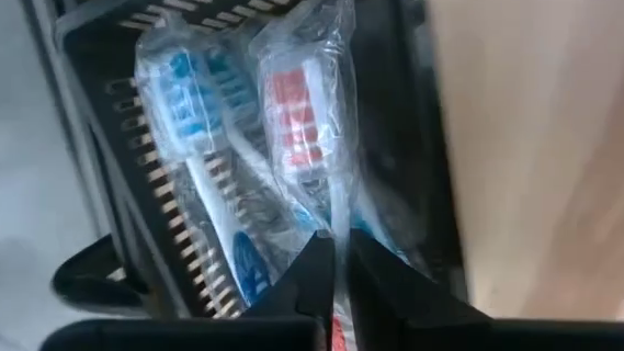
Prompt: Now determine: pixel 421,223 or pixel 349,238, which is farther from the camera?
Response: pixel 421,223

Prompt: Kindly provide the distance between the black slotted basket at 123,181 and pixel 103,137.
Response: 1.7 centimeters

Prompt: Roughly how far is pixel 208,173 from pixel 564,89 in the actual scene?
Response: 11.8 centimeters

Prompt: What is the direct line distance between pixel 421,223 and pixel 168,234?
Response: 10.0 centimeters

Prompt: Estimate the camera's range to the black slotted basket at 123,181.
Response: 13.0 centimeters

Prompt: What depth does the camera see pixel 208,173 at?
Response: 12.0 centimeters

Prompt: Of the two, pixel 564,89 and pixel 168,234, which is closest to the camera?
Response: pixel 564,89

